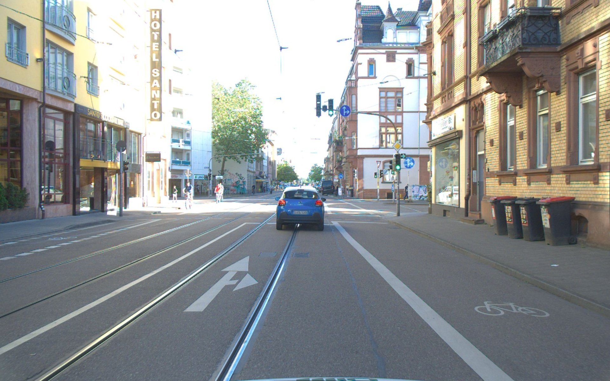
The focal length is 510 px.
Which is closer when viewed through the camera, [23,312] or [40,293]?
[23,312]

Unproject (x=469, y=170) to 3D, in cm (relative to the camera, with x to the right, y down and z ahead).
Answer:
(624, -64, 2009)

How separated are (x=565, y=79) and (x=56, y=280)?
39.5ft

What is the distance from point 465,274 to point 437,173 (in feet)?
53.4

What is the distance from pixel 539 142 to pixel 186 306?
38.8 ft

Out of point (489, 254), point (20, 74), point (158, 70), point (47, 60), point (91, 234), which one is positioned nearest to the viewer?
point (489, 254)

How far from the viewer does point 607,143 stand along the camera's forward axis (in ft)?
35.9

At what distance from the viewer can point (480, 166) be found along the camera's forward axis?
786 inches

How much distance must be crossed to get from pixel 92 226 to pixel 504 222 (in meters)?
15.6

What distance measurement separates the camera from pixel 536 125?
48.1 ft

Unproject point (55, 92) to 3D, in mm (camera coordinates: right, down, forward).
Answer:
(-11406, -4076, 23018)

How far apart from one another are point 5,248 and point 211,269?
290 inches

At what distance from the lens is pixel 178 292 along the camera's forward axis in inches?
291

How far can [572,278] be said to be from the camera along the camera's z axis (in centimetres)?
813

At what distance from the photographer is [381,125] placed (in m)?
60.0

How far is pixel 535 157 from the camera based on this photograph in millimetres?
14670

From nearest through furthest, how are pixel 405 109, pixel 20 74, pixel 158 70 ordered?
pixel 20 74 → pixel 158 70 → pixel 405 109

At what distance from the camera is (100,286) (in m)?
7.88

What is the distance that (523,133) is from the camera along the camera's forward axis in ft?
49.7

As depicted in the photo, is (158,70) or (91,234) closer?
(91,234)

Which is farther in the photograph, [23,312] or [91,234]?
[91,234]

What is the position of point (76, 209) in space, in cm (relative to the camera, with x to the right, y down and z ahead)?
(-1157, 105, 2539)

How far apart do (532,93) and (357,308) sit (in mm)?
10795
